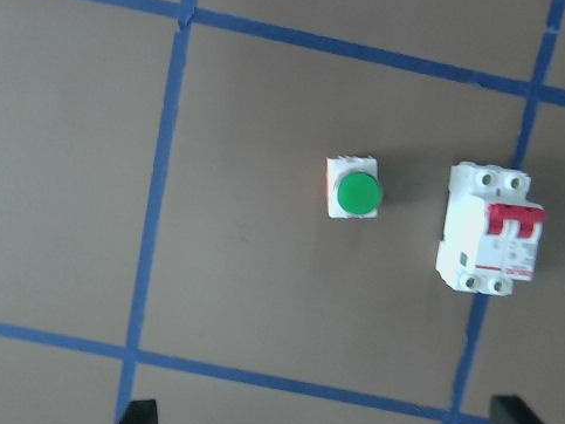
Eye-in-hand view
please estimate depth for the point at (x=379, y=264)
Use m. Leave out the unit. 0.393
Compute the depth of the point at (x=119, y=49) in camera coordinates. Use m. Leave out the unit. 0.369
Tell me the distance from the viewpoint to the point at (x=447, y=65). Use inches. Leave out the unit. 14.5
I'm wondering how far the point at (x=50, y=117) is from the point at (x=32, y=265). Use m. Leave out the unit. 0.109
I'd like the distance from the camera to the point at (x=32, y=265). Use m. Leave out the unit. 0.396
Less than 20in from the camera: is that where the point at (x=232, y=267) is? Yes.
